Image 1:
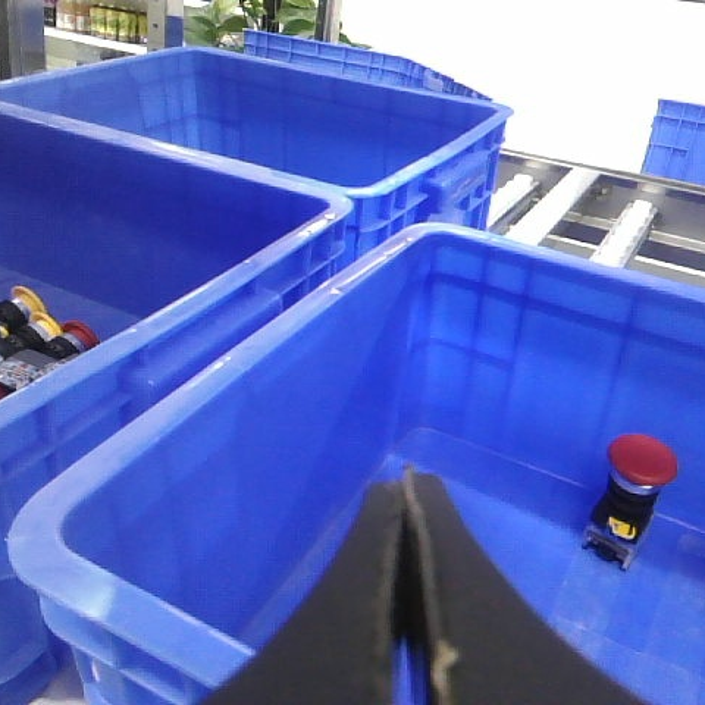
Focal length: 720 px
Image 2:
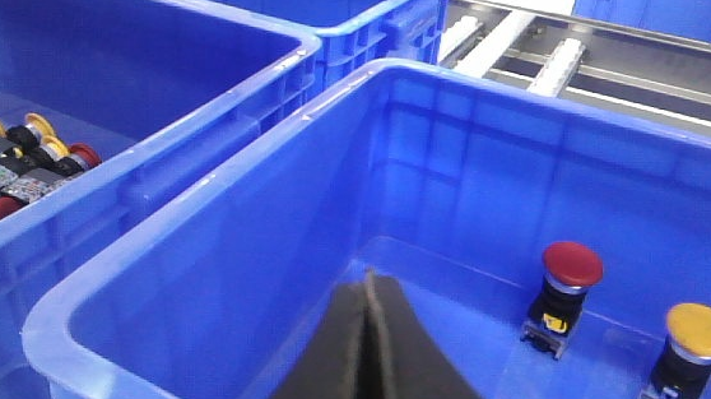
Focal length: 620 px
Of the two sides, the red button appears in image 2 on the right.
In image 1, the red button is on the right.
